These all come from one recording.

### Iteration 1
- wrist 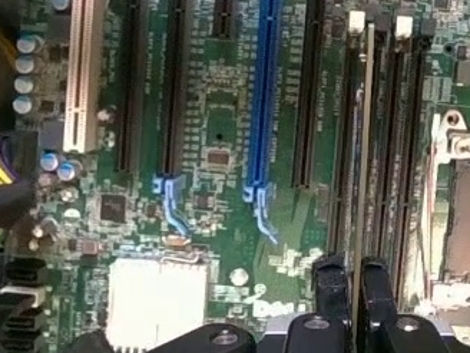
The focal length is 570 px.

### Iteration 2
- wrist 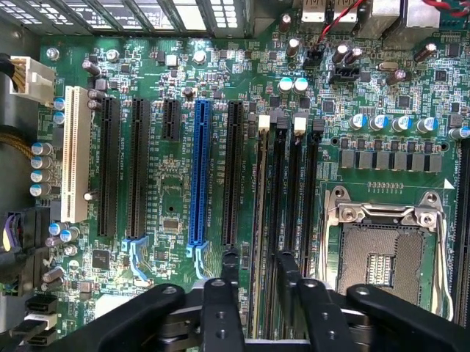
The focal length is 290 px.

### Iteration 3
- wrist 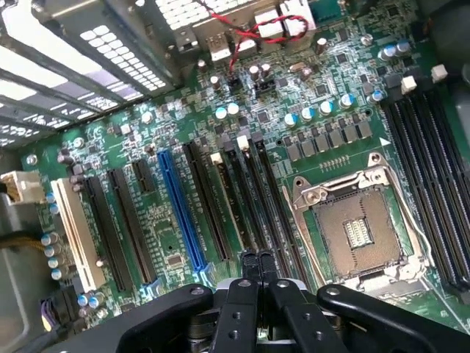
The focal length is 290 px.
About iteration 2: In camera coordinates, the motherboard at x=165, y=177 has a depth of seven inches.
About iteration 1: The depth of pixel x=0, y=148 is ten inches.
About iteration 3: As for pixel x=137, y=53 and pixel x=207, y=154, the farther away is pixel x=207, y=154.
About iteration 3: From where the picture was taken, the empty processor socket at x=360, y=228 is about eight inches away.
